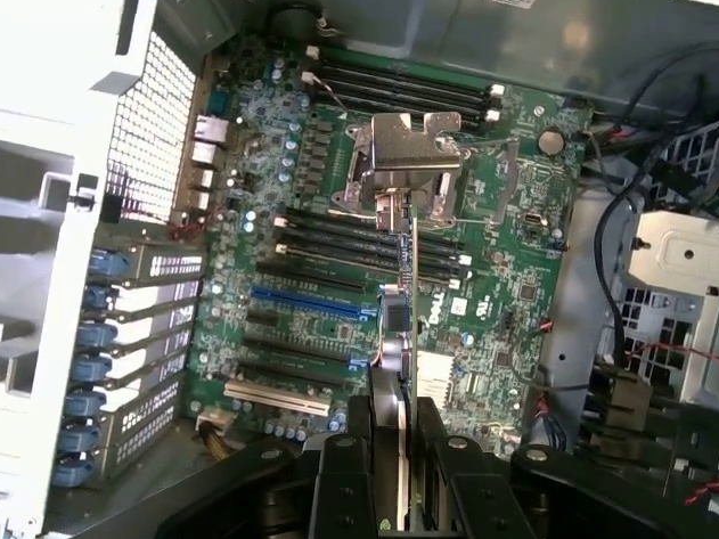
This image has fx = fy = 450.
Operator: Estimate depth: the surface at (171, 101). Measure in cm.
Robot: 30 centimetres
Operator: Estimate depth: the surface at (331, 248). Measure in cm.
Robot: 36 centimetres
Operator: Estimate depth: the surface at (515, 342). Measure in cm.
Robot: 36 centimetres
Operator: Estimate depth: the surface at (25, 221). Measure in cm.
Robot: 37 centimetres
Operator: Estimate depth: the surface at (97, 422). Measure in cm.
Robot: 26 centimetres
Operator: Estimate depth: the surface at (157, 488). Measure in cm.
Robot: 28 centimetres
